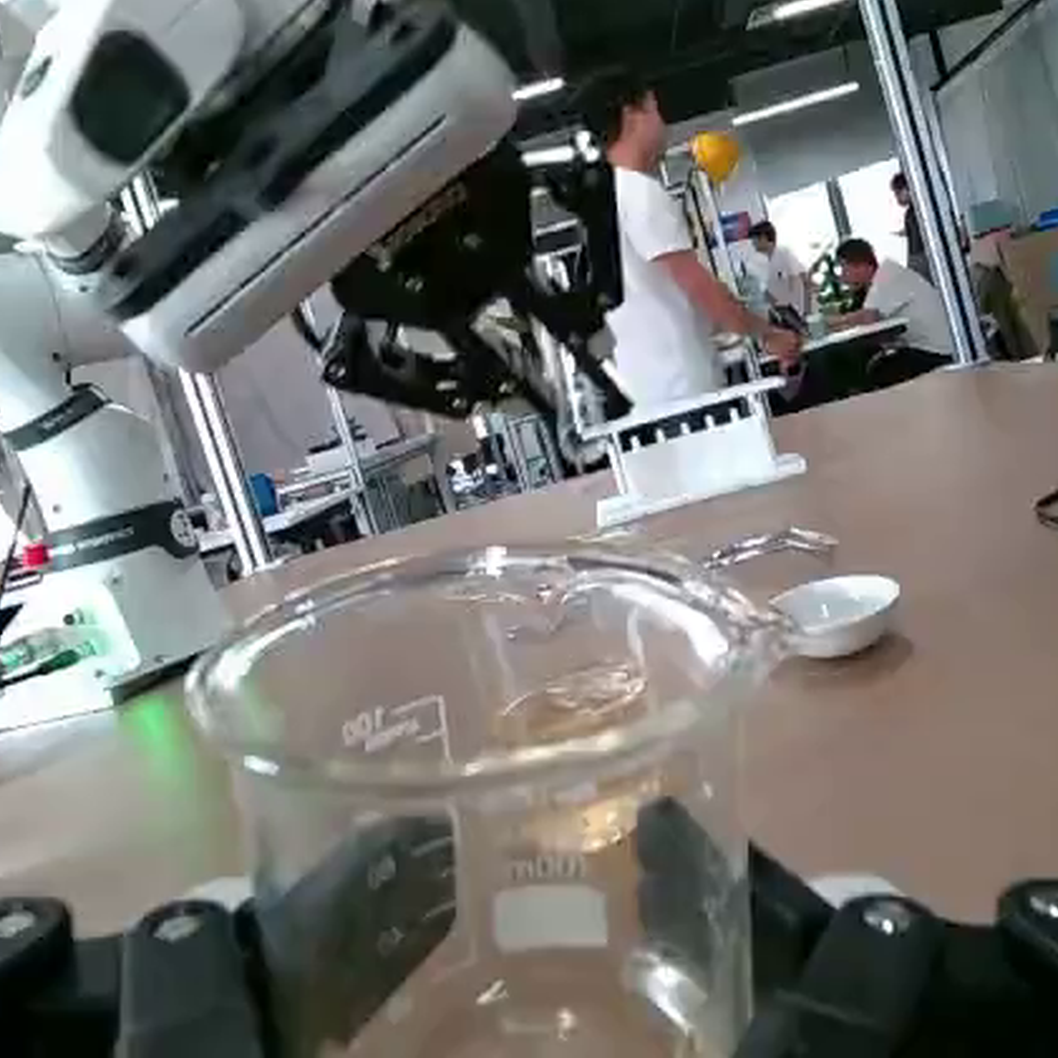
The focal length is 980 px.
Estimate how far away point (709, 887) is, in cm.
10.3
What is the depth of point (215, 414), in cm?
156.2
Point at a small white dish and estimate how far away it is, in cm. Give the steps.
Position in the image: (840, 615)
Endpoints: (796, 629), (897, 596)
Size in pixels = sqrt((897 - 796)**2 + (629 - 596)**2) = 106 px
Actual size ~ 4.9 cm
Depth = focal length * actual size / size in pixels = 980 * 4.9 / 106 = 45.3 cm
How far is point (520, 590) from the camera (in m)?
0.13
